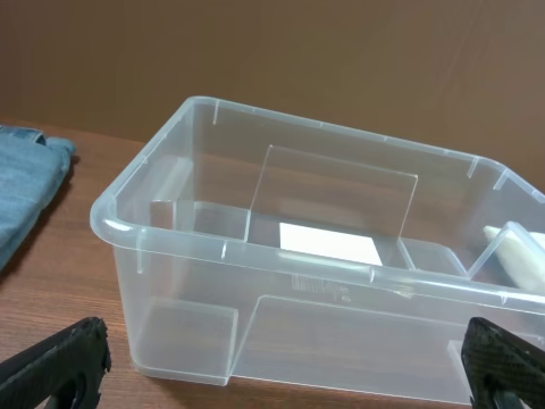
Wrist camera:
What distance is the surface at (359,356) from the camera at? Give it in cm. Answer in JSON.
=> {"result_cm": 24.7}
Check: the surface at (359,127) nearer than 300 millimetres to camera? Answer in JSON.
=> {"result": false}
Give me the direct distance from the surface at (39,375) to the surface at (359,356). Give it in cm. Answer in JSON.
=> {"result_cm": 21.5}
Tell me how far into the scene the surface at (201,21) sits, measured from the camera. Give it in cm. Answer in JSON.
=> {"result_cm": 51.7}
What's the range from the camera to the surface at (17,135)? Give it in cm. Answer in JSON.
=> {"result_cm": 43.4}
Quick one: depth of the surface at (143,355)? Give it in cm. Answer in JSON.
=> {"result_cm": 25.5}
